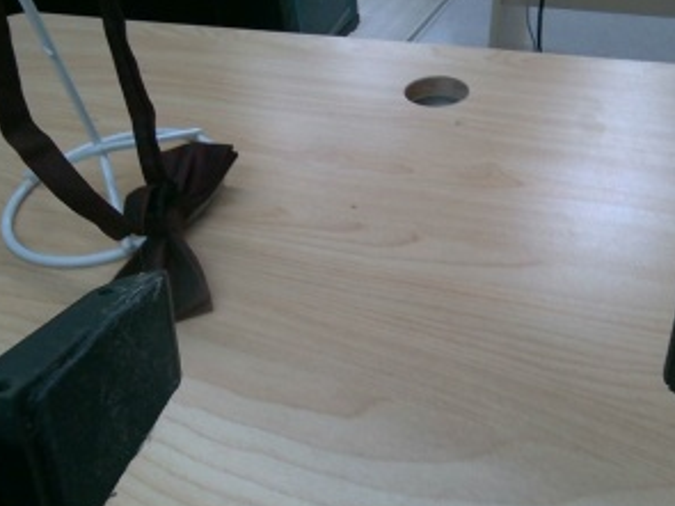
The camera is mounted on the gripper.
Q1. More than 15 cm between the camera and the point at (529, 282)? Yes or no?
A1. Yes

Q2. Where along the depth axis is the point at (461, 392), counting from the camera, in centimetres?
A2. Approx. 19.9 cm

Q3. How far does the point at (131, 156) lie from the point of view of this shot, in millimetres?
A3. Approx. 363 mm

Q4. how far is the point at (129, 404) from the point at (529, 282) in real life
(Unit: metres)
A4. Approx. 0.201 m

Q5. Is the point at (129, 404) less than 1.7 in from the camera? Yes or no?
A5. No

